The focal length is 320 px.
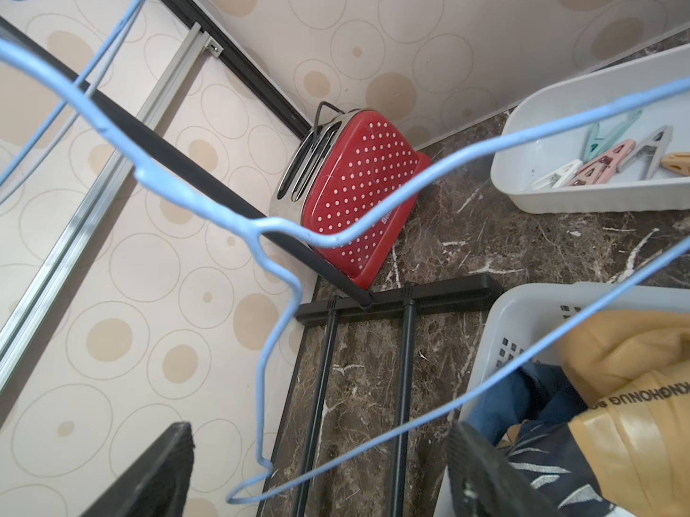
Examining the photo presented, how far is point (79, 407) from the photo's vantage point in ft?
1.31

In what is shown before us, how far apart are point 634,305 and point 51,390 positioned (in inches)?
24.48

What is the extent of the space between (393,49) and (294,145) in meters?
0.29

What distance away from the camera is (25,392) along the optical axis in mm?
362

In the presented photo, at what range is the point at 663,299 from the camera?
241 millimetres

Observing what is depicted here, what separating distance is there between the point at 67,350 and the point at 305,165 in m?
0.43

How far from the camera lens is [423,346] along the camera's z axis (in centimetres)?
46.9

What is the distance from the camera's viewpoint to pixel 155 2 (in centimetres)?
55.4

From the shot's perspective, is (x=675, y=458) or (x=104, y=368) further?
(x=104, y=368)

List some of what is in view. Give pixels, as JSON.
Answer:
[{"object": "bare blue wire hanger", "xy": [360, 230]}]

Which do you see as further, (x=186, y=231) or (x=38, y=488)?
(x=186, y=231)

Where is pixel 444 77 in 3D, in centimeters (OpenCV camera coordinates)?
(18.5, -31.9, 61.2)

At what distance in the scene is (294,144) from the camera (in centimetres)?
76.4

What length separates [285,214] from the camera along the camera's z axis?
0.53m

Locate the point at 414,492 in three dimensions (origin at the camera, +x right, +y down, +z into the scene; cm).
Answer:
(8.3, 26.6, 39.0)

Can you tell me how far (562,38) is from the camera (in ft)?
1.73

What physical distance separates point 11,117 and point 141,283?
25.9cm

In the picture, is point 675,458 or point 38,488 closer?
point 675,458
